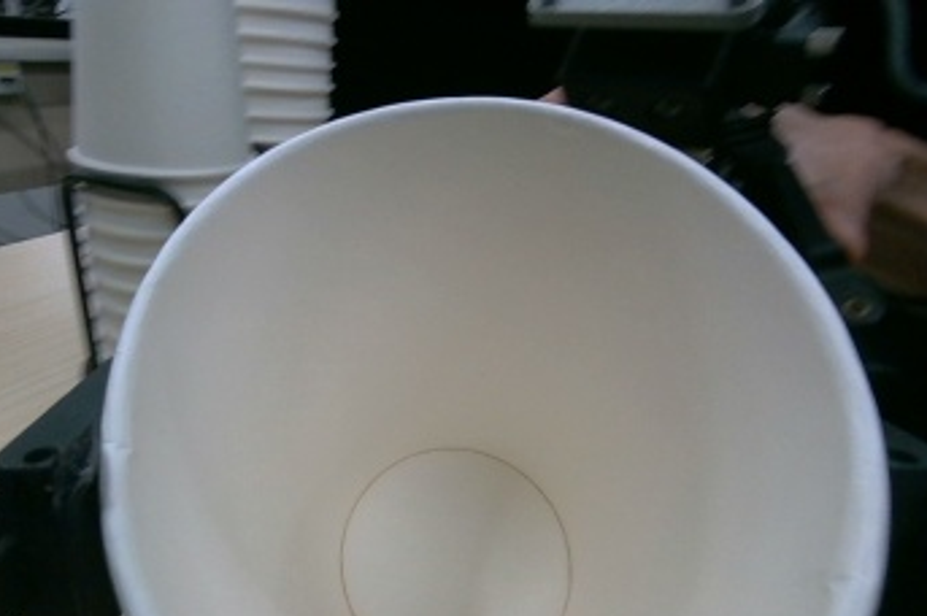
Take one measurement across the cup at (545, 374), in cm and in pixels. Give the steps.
Physical size ≈ 7.9 cm
Edge pixels: (112, 374), (863, 374)
Apparent size = 863 - 112 = 751 px
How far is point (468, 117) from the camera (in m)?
0.083
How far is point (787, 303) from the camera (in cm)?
6.3
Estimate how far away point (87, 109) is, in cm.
24.8
